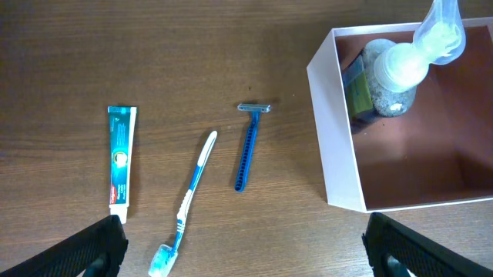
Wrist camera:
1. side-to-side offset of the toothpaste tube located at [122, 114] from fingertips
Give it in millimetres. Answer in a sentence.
With respect to the gripper tips, the lateral displacement of the toothpaste tube located at [122, 114] is 160 millimetres to the left.
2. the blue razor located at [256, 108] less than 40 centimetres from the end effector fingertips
yes
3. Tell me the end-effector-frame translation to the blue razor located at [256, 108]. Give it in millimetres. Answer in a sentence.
You'd move 12 millimetres to the right, 37 millimetres down and 242 millimetres forward.
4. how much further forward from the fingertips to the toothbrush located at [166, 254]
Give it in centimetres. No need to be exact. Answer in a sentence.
Looking down the gripper's axis, the fingertips are behind the toothbrush located at [166, 254] by 13 centimetres.
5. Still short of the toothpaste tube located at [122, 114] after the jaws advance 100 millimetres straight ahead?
yes
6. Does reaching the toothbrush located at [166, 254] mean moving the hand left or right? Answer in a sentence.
To center on the toothbrush located at [166, 254], the arm must translate left.
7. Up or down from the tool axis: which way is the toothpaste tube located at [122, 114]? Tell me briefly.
Move the gripper down.
